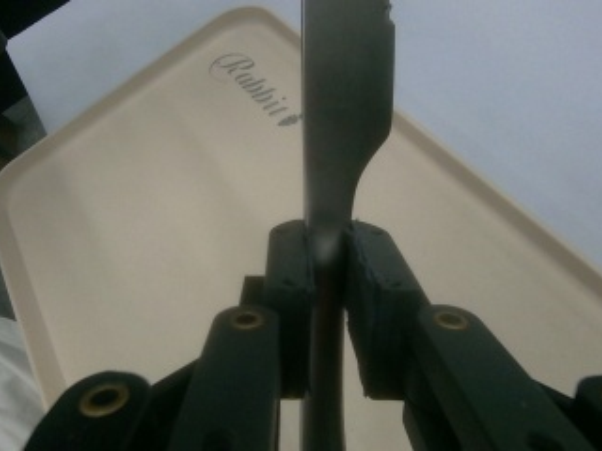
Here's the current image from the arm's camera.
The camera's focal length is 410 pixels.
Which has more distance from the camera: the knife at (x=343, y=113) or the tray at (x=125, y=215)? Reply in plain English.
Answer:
As for the tray at (x=125, y=215) and the knife at (x=343, y=113), the farther away is the tray.
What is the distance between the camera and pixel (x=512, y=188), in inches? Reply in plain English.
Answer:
Seen from the camera, pixel (x=512, y=188) lies at a depth of 9 inches.
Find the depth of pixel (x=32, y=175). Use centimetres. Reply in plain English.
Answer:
From the viewpoint of this photo, pixel (x=32, y=175) is 31 centimetres away.
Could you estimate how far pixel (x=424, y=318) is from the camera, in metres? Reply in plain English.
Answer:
Pixel (x=424, y=318) is at a depth of 0.07 metres.
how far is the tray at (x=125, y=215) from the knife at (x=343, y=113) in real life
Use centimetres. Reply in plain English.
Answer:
Measured point to point, the knife at (x=343, y=113) and the tray at (x=125, y=215) are 24 centimetres apart.
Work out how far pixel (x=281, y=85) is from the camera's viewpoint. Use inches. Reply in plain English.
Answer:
The distance from the camera to pixel (x=281, y=85) is 12 inches.
